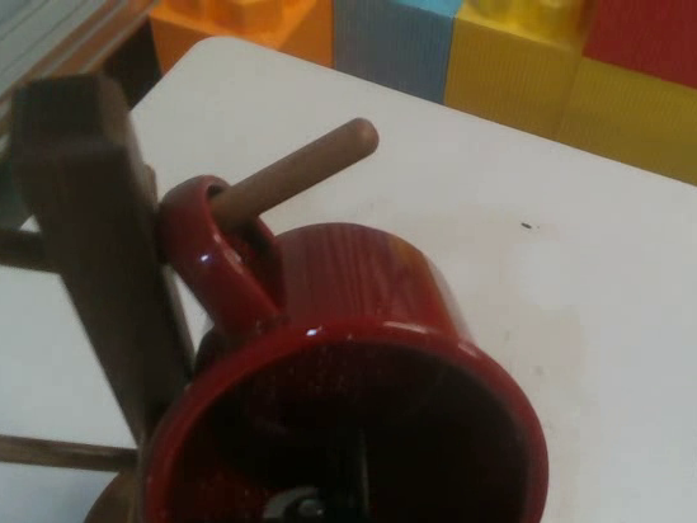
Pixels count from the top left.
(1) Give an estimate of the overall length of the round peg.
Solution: about 4.5 cm
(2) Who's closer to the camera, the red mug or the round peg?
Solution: the round peg
